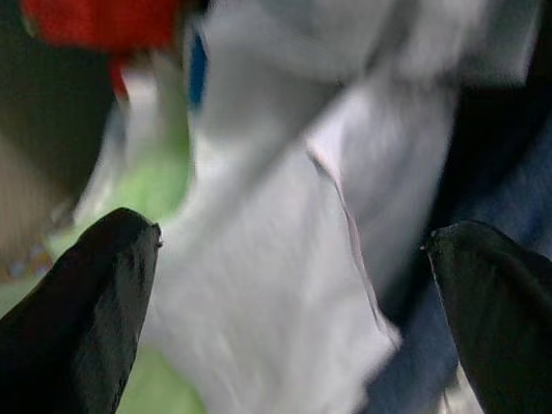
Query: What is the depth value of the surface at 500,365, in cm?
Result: 7.6 centimetres
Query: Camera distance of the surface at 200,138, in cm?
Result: 26.1 centimetres
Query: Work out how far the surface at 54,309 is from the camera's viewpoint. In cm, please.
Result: 6.0 centimetres
